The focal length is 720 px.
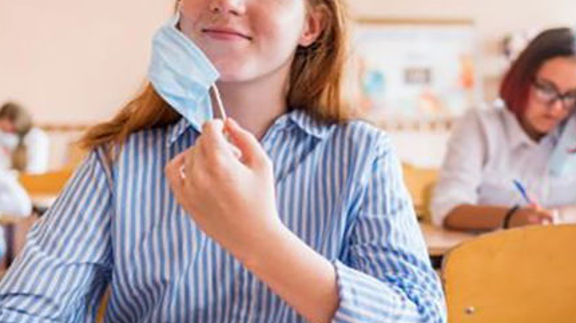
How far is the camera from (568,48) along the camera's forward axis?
2.09 metres

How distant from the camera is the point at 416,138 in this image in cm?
659

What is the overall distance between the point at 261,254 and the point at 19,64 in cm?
655

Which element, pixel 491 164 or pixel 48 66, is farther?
pixel 48 66

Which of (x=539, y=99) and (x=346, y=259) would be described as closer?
(x=346, y=259)

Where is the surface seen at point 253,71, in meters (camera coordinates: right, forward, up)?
(-0.04, 0.89, 0.11)

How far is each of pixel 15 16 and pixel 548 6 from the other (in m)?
4.86

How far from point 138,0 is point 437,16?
273 centimetres

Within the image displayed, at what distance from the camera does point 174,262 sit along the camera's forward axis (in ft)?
2.92

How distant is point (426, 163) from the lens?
6640 millimetres

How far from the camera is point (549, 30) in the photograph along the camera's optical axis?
215cm

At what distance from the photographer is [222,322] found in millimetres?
889

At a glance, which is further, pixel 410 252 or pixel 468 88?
pixel 468 88

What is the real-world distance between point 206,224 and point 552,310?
636mm

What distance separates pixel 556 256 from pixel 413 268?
37 centimetres

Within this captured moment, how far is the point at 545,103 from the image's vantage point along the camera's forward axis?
212cm

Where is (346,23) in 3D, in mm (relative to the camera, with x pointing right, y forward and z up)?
(83, 1013, 195)

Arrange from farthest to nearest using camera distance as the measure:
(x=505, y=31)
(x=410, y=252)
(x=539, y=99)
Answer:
(x=505, y=31) → (x=539, y=99) → (x=410, y=252)

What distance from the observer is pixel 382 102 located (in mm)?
6592

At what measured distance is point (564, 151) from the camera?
85.0 inches

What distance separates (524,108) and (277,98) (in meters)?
1.42

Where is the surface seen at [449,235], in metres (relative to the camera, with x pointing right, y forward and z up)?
(0.46, 2.00, -0.21)

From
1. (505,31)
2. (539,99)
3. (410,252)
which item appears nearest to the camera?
(410,252)
